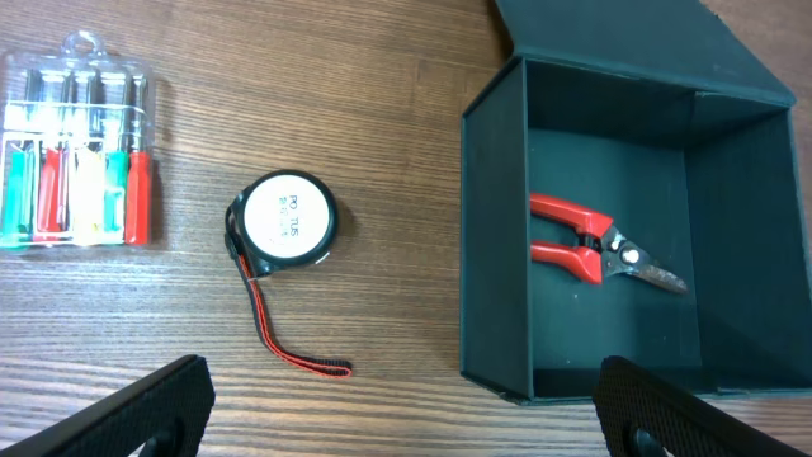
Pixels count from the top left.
<question>Which side of the tape measure @ (x=283, y=211) do I nudge, right or left, so it ends up farther from the middle of the image?</question>
<answer>Right</answer>
<question>Would the horizontal pixel coordinate of the centre be larger than that of the box @ (x=627, y=121)?</question>
<answer>No</answer>
<question>Suppose the image is cut in two down the middle and only the right piece is saved. Is the tape measure @ (x=283, y=211) in the saved piece?</question>
<answer>No</answer>
